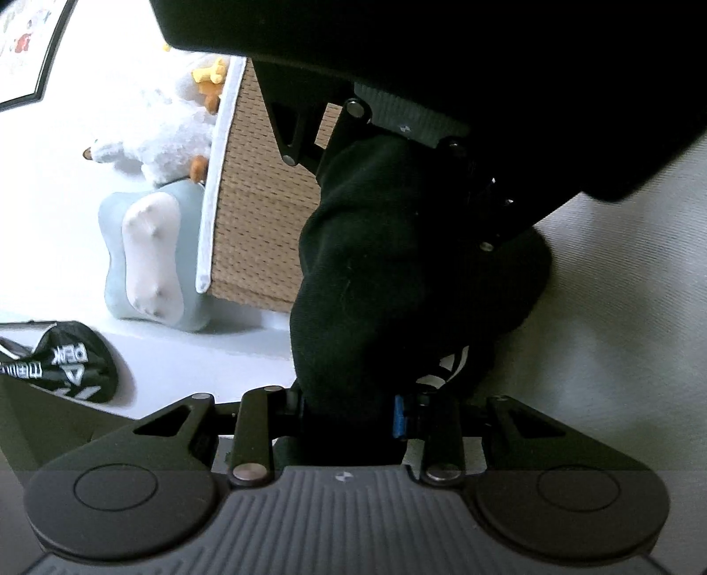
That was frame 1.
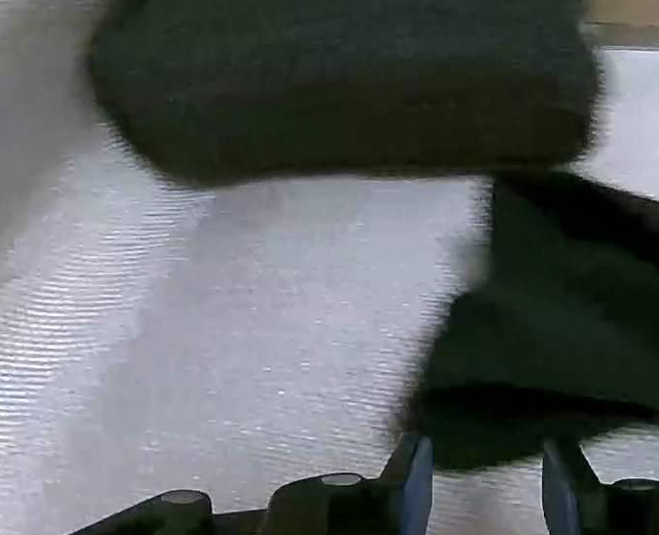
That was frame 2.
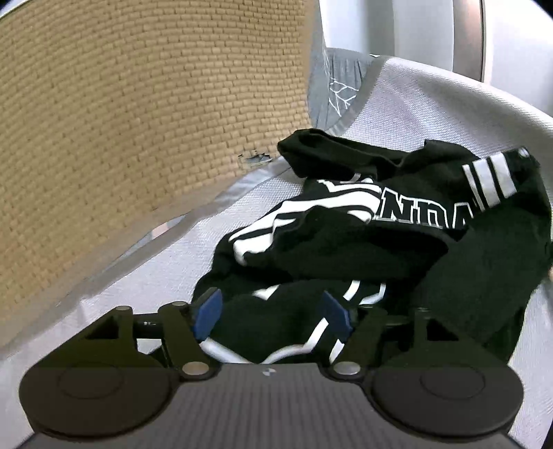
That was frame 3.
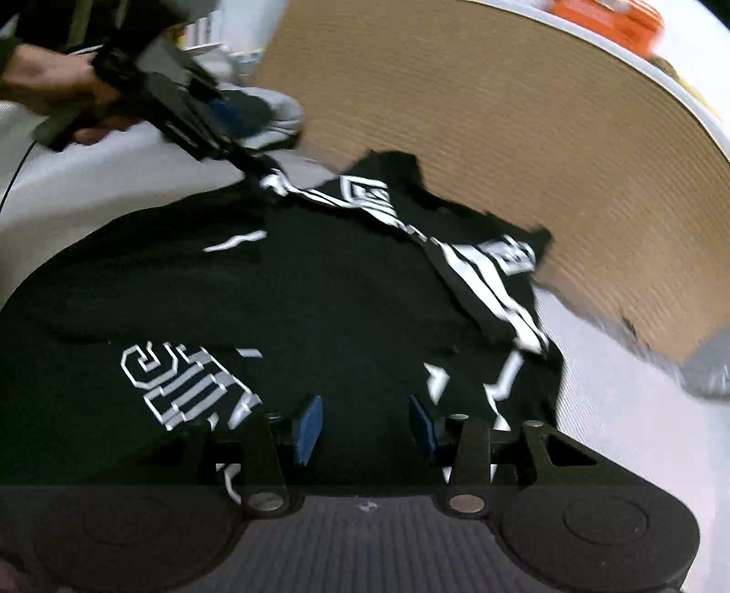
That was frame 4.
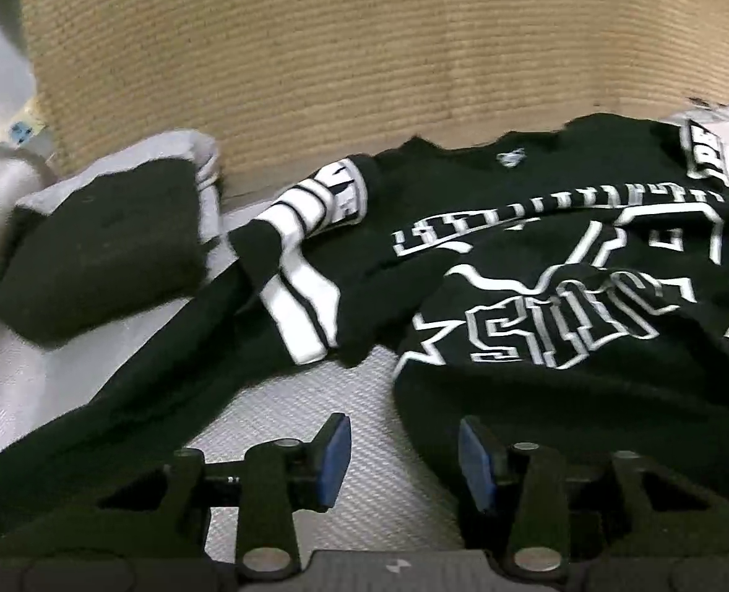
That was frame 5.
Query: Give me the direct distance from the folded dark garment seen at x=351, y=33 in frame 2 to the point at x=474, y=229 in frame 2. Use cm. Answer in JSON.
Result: {"result_cm": 9.6}
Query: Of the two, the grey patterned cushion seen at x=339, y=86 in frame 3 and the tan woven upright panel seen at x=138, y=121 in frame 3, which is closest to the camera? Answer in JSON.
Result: {"result": "tan woven upright panel"}
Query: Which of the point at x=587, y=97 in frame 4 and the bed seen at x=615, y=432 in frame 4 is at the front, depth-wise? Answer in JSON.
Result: {"result": "bed seen at x=615, y=432 in frame 4"}
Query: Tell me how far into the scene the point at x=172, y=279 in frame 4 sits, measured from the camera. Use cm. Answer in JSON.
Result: {"result_cm": 24.1}
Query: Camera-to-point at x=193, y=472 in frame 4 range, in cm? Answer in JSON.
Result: {"result_cm": 6.4}
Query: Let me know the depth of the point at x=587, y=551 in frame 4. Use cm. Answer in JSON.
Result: {"result_cm": 3.8}
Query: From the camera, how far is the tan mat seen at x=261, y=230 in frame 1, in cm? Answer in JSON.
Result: {"result_cm": 50.1}
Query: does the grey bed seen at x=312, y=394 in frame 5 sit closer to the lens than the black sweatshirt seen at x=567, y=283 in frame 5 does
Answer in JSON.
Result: {"result": false}
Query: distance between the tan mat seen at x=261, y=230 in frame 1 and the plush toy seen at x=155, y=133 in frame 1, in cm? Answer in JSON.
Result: {"result_cm": 29.5}
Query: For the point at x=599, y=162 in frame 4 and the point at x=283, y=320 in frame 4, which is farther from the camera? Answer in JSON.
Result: {"result": "point at x=599, y=162 in frame 4"}
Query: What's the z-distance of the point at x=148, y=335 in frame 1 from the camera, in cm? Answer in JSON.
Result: {"result_cm": 56.3}
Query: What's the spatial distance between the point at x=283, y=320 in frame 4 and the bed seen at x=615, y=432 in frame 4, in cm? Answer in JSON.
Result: {"result_cm": 29.4}
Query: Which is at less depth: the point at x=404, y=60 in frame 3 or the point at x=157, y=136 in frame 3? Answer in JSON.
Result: {"result": "point at x=157, y=136 in frame 3"}
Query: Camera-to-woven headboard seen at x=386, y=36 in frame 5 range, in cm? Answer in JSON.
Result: {"result_cm": 45.6}
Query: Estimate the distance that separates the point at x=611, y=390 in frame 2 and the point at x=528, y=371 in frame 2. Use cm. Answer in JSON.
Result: {"result_cm": 2.4}
